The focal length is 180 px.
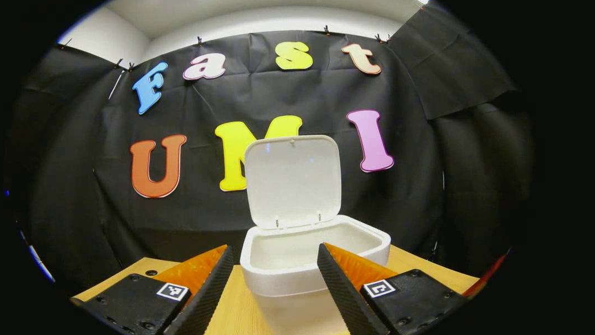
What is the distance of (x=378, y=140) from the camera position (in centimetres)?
68.8

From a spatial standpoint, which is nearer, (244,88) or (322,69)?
(244,88)

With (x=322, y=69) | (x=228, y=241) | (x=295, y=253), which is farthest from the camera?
(x=322, y=69)

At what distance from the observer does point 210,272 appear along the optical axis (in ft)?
0.282

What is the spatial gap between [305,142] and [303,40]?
899 mm

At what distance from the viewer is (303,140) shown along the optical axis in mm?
317

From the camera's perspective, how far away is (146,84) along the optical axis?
1.828 ft

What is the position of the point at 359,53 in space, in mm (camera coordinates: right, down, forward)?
(374, -728, 768)

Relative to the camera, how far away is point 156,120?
22.11 inches

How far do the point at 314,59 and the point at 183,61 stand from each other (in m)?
0.684

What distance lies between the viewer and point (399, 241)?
66.1 centimetres

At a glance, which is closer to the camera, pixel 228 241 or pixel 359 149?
pixel 228 241

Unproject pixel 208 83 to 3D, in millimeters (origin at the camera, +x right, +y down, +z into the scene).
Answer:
(-380, -432, 637)

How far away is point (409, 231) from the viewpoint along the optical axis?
0.659 m

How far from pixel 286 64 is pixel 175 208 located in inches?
34.23

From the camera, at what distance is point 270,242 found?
295 mm

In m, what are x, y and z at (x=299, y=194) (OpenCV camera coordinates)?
(0.004, 0.057, 0.326)

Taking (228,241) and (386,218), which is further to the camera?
(386,218)

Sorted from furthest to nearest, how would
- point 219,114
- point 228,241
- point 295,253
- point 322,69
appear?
point 322,69 > point 219,114 > point 228,241 > point 295,253

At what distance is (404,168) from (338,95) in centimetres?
47.4

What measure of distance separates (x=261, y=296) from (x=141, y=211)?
67.5 centimetres

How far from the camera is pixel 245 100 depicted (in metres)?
0.664

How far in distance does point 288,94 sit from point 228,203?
0.564 metres
